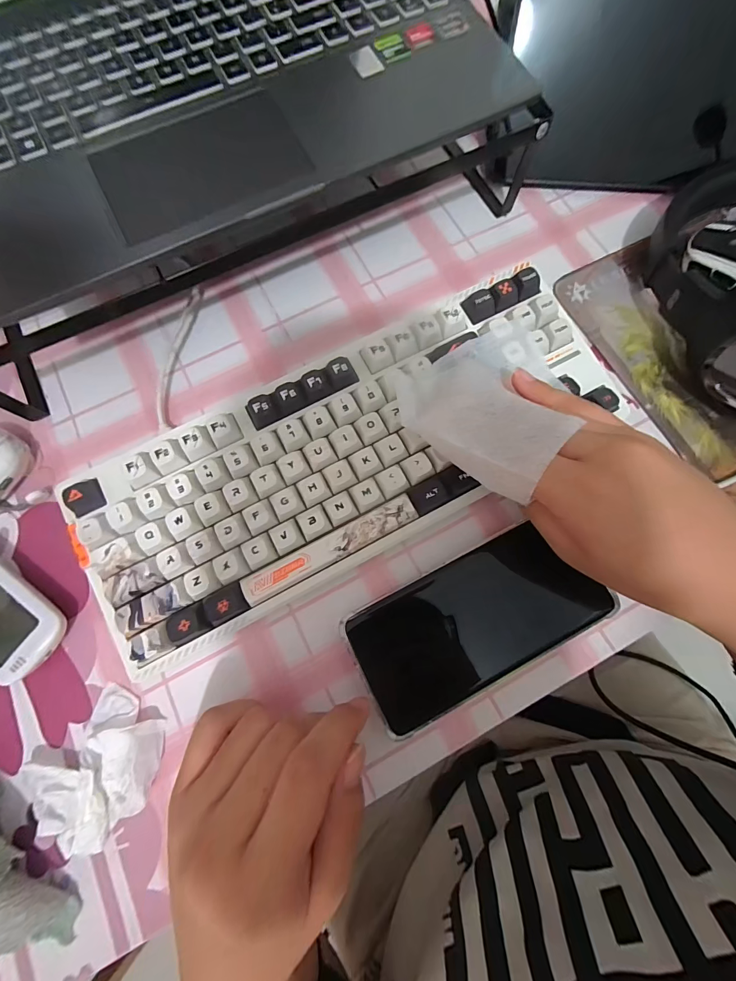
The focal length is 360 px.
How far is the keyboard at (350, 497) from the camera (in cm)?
24.0
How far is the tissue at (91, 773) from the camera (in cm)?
20.9
